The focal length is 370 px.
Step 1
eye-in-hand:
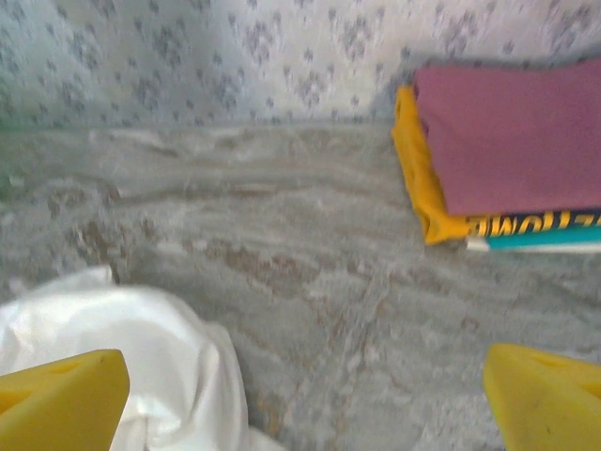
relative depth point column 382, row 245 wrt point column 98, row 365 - 28 centimeters
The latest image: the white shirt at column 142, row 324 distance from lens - 28 centimeters
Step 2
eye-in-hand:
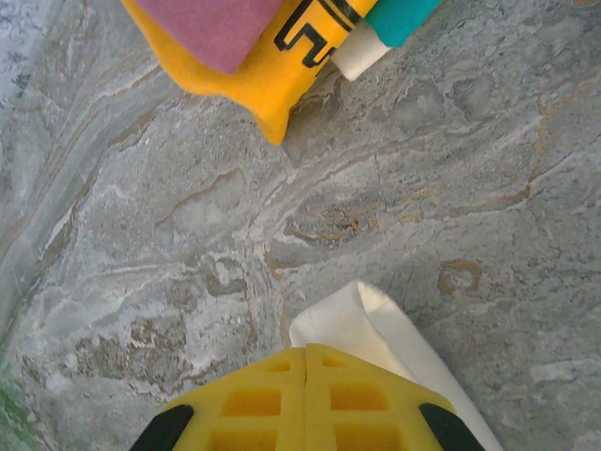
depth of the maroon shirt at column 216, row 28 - 10 centimeters
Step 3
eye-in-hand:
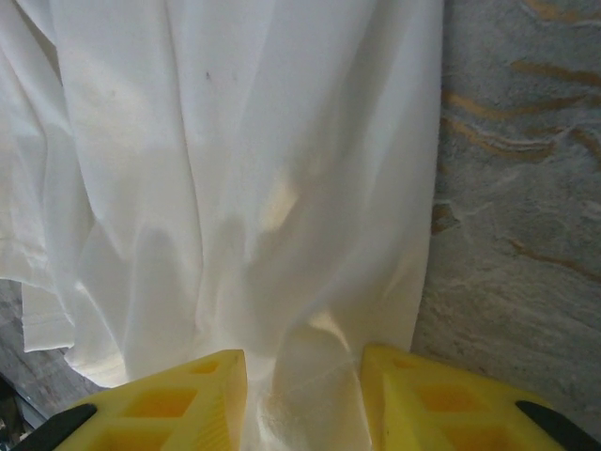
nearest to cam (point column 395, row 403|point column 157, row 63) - point column 395, row 403
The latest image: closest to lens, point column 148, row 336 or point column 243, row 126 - point column 243, row 126
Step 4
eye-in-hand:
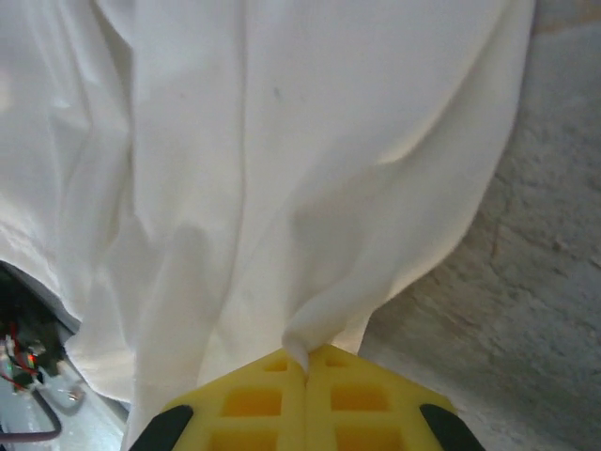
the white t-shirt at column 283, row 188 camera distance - 10 centimeters
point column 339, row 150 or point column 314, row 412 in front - point column 314, row 412
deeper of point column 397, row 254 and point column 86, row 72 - point column 86, row 72
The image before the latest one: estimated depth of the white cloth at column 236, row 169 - 9 centimeters
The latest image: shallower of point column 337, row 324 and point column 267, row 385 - point column 267, row 385
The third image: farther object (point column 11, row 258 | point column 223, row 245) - point column 11, row 258
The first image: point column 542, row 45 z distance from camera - 41 centimeters
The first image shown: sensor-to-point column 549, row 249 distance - 34 centimeters
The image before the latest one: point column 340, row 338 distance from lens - 9 centimeters
